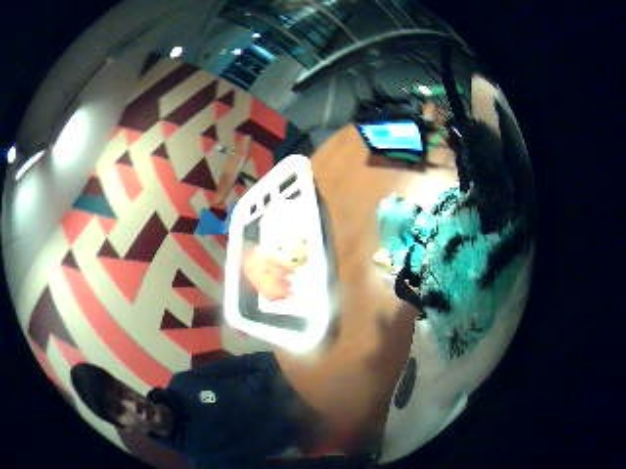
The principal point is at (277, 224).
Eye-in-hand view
closer one (pixel (220, 296), pixel (233, 133)):
Pixel (220, 296)
closer one (pixel (384, 301), pixel (155, 233)):
Pixel (384, 301)
closer one (pixel (358, 180), pixel (163, 202)):
Pixel (358, 180)
